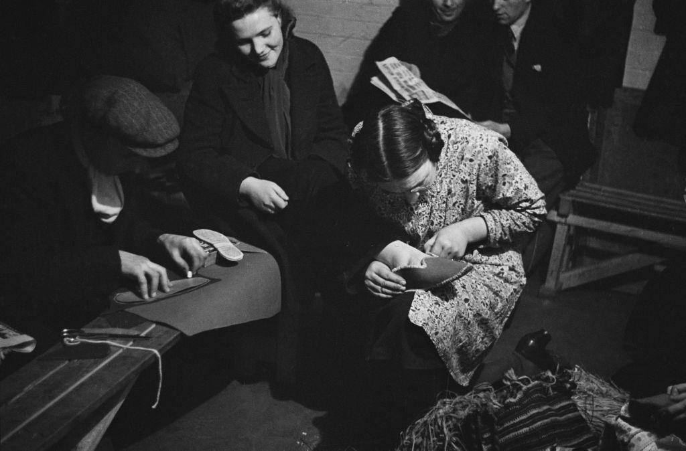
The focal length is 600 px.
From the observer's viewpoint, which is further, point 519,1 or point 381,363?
point 519,1

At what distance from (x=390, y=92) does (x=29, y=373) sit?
1990 millimetres

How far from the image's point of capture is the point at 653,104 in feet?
10.5

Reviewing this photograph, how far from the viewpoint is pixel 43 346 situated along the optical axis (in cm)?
205

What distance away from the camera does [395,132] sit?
2.13 m

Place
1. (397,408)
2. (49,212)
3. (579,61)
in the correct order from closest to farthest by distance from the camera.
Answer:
(49,212) < (397,408) < (579,61)

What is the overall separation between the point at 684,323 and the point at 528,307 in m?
0.90

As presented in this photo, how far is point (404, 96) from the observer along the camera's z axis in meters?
2.95

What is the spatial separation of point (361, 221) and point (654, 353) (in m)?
1.57

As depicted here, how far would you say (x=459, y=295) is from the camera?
2.32 m

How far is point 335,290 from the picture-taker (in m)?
2.95

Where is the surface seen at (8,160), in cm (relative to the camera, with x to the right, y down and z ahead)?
(-112, -22, 203)

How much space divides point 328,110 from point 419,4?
90 cm

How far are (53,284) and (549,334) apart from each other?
224 cm

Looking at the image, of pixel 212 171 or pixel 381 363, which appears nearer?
pixel 381 363

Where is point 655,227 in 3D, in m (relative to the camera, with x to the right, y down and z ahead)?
(1.73, 0.01, 3.34)

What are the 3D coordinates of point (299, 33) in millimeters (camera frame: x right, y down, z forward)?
(-254, -1127, 3543)

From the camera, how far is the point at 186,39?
3.33m

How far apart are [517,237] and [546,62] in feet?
4.24

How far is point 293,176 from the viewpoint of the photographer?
114 inches

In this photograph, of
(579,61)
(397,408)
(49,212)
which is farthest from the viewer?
(579,61)

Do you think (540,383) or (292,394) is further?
(292,394)

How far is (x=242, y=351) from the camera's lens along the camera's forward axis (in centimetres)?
284
